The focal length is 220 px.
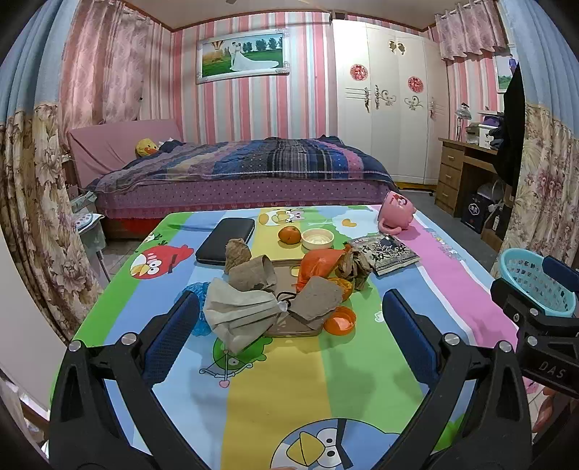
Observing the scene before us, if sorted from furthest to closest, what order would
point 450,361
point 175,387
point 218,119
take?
point 218,119
point 175,387
point 450,361

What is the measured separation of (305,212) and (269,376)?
39.7 centimetres

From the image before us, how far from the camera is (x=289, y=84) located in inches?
102.31

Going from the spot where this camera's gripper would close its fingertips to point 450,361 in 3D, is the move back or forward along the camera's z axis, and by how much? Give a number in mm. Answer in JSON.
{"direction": "back", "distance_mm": 83}

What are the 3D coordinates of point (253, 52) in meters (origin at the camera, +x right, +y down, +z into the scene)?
(-0.505, -2.475, 2.355)

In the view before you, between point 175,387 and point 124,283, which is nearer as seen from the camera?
point 175,387

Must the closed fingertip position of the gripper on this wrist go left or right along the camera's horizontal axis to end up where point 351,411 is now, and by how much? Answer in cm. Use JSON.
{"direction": "right", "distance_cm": 5.8}

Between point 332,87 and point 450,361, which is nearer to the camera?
point 450,361

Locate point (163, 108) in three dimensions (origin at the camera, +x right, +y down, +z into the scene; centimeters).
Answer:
(-181.0, -174.7, 249.4)

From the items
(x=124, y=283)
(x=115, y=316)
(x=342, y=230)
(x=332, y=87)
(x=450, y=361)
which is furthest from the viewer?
(x=332, y=87)

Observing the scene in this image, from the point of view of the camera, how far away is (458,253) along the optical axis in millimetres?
366

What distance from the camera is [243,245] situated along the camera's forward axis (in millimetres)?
344

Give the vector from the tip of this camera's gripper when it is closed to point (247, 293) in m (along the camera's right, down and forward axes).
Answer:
(-0.049, 0.039, 0.119)

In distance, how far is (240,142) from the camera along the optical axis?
2.431m

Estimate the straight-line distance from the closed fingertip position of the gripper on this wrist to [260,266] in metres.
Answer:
0.156

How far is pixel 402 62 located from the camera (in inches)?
74.24

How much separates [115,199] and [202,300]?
4.983ft

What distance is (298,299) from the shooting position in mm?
253

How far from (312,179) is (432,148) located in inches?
86.85

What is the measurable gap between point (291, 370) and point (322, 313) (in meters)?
0.071

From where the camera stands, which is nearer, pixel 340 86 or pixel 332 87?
pixel 340 86

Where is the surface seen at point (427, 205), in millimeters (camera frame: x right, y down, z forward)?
(1476, -266, 2051)

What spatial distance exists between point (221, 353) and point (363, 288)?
0.693ft

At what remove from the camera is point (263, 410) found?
0.514 ft

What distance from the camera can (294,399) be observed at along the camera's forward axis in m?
0.168

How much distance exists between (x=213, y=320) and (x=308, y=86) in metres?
3.179

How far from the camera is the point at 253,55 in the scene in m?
2.378
